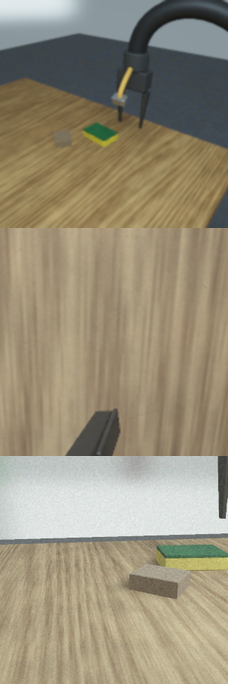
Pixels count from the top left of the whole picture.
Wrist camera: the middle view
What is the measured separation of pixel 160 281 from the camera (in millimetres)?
185

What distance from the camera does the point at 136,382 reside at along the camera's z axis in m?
0.210

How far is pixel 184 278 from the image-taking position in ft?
0.595

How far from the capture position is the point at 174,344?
0.197 metres

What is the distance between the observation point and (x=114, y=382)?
213 millimetres
